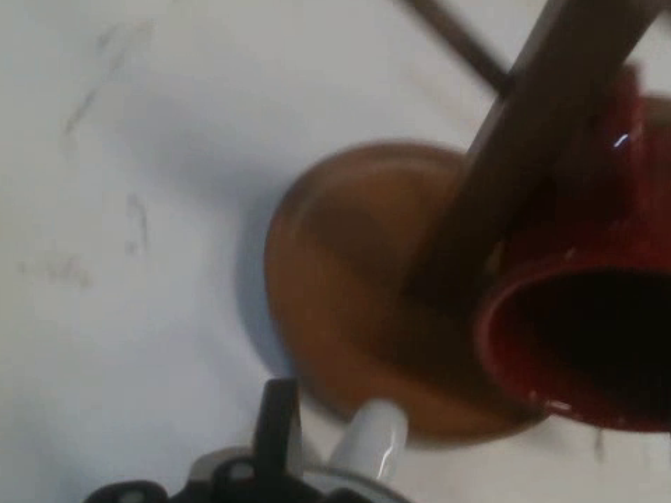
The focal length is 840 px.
How far from the camera would you say pixel <466, 91> is?
Answer:
43.4 cm
i need the depth for pixel <153, 106>
Answer:
38.1 cm
I need the actual distance from pixel <153, 106> to pixel <526, 116>, not the on-screen one.
Answer:
18.8 cm
From where the camera sits, does pixel <234, 16> lie nearer than pixel <87, 389>?
Answer:
nope
depth of pixel <411, 122>
Answer:
41.4 cm
